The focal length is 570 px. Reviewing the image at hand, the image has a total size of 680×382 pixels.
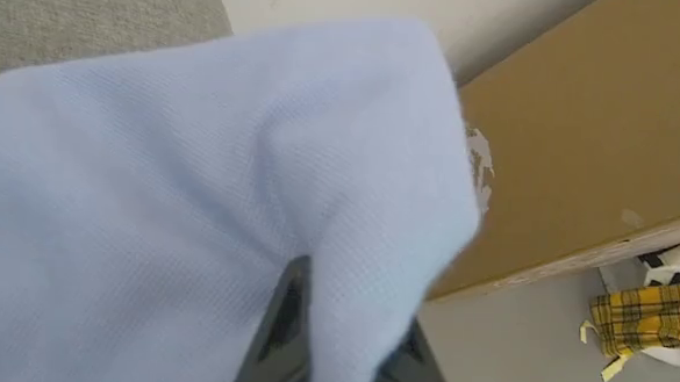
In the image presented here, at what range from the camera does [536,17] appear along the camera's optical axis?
0.758 metres

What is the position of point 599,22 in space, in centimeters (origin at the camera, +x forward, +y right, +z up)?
(65.3, 29.4, 19.2)

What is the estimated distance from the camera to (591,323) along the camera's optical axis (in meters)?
1.097

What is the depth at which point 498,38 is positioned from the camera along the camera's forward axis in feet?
2.582

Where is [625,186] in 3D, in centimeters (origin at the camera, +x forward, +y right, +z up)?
(60.6, 30.2, 0.5)

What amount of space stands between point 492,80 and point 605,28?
0.151 meters

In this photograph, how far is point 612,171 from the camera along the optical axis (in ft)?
2.034

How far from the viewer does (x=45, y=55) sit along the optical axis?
0.721 feet

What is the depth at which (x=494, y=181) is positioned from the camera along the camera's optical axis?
73.0 centimetres

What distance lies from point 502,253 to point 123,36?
570 millimetres

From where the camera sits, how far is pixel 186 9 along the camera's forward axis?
285 mm

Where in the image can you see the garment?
[6,247]

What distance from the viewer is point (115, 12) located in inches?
9.95

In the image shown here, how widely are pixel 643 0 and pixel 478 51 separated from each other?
0.229 m
